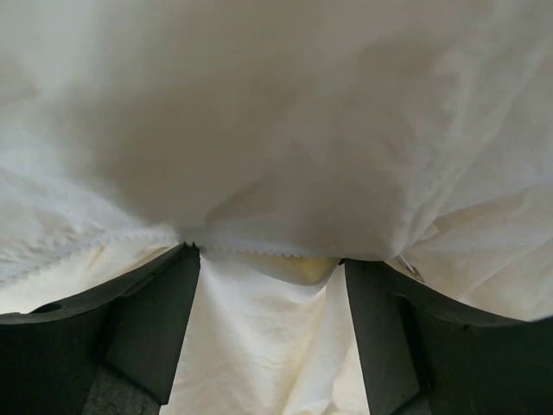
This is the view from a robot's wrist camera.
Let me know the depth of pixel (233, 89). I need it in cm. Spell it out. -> eleven centimetres
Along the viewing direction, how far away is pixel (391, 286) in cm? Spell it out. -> nine centimetres
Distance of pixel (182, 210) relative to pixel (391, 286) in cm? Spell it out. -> eight centimetres
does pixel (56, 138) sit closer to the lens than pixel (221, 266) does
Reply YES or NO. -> YES
